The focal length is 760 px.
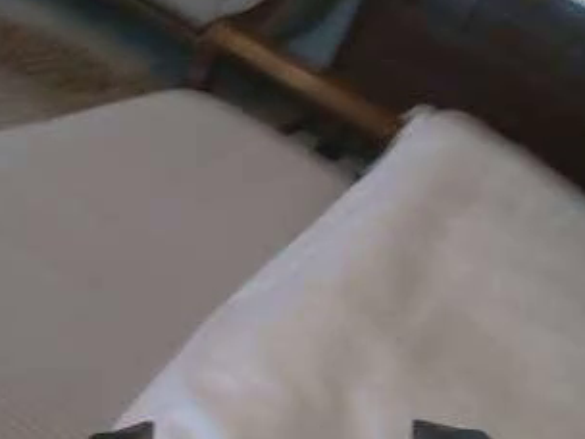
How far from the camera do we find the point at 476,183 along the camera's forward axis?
1.17 m

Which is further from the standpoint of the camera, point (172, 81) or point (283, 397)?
point (172, 81)

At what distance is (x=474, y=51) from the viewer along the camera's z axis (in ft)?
9.39

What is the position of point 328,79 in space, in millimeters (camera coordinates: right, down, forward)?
(71, -290, 1614)

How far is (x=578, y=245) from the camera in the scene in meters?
1.10

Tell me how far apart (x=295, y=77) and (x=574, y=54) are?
1.54 m

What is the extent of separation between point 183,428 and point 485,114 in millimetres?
2633

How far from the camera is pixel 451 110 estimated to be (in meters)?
2.92

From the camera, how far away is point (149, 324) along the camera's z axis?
0.79 m

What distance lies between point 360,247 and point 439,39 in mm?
2252

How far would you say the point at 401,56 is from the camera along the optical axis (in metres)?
2.94

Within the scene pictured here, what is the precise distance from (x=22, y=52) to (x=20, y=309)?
206.2cm

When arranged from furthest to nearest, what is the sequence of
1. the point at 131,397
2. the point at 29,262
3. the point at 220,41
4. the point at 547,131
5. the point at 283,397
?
the point at 547,131
the point at 220,41
the point at 29,262
the point at 131,397
the point at 283,397

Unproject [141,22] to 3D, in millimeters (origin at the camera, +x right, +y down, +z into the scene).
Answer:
(-702, -909, 3531)

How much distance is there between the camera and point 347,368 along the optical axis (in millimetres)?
553

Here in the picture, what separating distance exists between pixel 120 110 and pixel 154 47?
2.10m

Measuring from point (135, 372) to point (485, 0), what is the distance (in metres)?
2.43

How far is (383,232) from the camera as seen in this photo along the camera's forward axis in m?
0.86

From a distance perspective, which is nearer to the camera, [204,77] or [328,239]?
[328,239]

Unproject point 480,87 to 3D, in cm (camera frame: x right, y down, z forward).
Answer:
(68.7, -48.4, 288.5)

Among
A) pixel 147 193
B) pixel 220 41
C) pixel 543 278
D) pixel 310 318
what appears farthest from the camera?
pixel 220 41

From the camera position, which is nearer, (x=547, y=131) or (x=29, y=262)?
(x=29, y=262)

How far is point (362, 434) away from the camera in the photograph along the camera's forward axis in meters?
0.50
